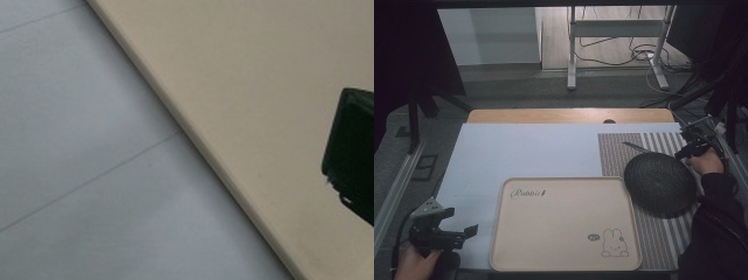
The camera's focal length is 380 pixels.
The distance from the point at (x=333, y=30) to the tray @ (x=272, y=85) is 7.2 cm.
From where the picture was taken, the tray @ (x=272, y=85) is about 22.5 cm away.
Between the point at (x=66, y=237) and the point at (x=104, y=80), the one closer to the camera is the point at (x=66, y=237).
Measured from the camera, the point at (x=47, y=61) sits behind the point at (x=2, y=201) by 3.5 cm.
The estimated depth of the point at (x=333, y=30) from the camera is 26.2 cm.
